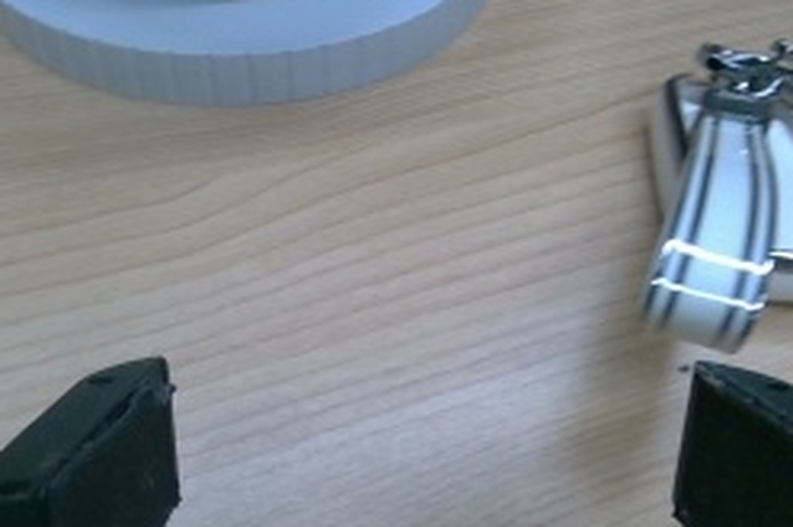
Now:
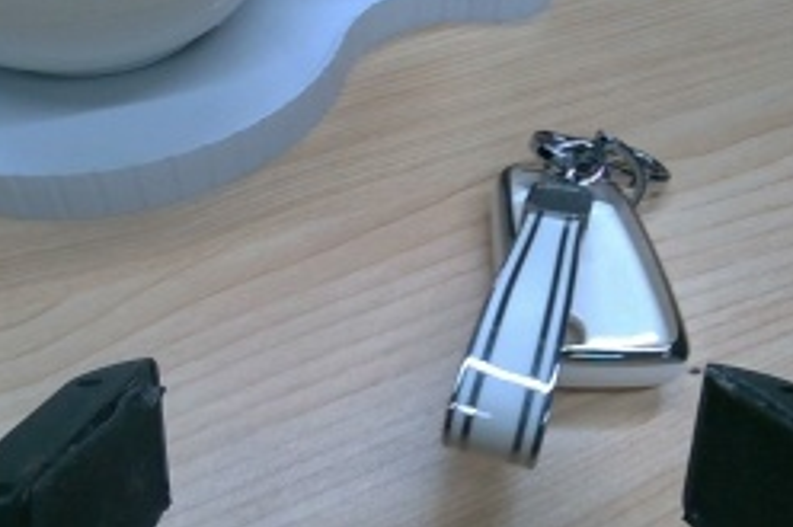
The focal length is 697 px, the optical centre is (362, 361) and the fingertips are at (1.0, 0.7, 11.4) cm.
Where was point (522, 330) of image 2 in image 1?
[727, 220]
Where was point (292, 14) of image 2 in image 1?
out of view
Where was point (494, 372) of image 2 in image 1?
[699, 254]
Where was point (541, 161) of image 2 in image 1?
[709, 73]
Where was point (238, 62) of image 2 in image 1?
out of view
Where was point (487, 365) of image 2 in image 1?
[692, 248]
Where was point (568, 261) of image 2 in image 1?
[762, 163]
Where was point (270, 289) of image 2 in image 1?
[421, 184]
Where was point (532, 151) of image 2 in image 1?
[699, 63]
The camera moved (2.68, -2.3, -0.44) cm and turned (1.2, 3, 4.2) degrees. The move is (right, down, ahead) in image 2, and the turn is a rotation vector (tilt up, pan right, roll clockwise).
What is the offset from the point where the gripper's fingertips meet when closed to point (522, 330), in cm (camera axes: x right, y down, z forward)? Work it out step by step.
Same point in image 1: (727, 220)
Lens distortion: small
Corrected for the turn = (727, 220) rotated by (-1.2, -3, -4.2) degrees = (670, 214)
Disparity in x = 670 - 522 = 148 px
Pixels from centre = 670 - 362 = 308 px
Depth = (focal length × move right - pixels from centre × move ahead) / disparity = (697 × 2.68 - 308 × (-0.44)) / 148 = (1867.96 - (-135.52)) / 148 = 2003.48 / 148 = 13.5 cm
Right of the camera = (x - centre x) × depth / focal length = (522 - 362) × 13.5 / 697 = 3.1 cm
Down from the camera = (y - centre y) × depth / focal length = (330 - 361) × 13.5 / 697 = -0.6 cm
From the fingertips = (right, down, depth) - fingertips = (3.1, -0.6, 13.5) - (1.0, 0.7, 11.4) = (2.1, -1.3, 2.1) cm
Between the fingers? no
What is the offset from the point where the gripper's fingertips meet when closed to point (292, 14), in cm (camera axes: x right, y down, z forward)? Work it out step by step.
Same point in image 1: out of view, so can't triangulate
Depth ≈ 23.1 cm
Right of the camera = (x - centre x) × depth / focal length = (292 - 362) × 23.1 / 697 = -2.3 cm
Down from the camera = (y - centre y) × depth / focal length = (14 - 361) × 23.1 / 697 = -11.5 cm
From the fingertips = (right, down, depth) - fingertips = (-2.3, -11.5, 23.1) - (1.0, 0.7, 11.4) = (-3.3, -12.2, 11.7) cm
Between the fingers? no
